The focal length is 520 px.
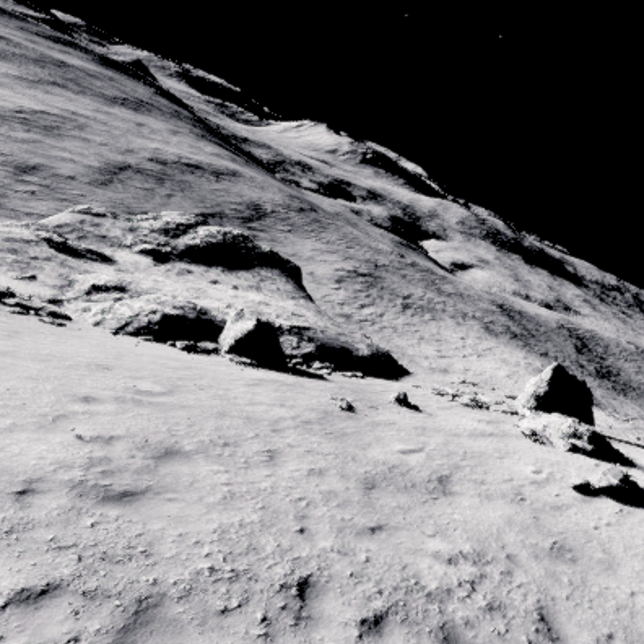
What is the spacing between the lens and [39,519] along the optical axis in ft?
23.1

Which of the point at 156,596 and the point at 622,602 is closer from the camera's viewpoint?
the point at 156,596

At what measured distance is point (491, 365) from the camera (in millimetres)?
47522

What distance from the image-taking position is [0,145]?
60.8 metres

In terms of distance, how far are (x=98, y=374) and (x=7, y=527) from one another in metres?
6.94

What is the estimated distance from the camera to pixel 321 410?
1517 centimetres

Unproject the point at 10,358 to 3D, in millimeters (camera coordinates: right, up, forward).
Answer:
(-7258, -920, 12749)

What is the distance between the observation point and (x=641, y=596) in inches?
366

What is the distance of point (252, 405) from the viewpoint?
14.0 meters

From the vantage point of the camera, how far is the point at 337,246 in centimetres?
7943

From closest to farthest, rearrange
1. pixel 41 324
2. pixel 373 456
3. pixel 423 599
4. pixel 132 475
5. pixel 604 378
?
pixel 423 599, pixel 132 475, pixel 373 456, pixel 41 324, pixel 604 378

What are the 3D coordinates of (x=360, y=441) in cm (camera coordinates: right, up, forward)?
(102, -312, 1320)

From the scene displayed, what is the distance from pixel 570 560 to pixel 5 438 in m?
10.7

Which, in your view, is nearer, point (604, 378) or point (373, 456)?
point (373, 456)

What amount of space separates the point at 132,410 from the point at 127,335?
1031 cm

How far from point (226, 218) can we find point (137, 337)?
5131 centimetres

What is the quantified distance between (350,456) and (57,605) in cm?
726

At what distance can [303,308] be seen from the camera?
38002 mm

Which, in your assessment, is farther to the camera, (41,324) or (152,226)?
(152,226)

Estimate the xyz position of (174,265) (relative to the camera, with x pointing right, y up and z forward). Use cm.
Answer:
(-1017, 377, 3767)

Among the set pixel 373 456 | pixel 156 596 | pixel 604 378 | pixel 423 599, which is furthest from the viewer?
pixel 604 378

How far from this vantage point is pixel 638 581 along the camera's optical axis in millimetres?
9792

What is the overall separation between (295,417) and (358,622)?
24.1 ft
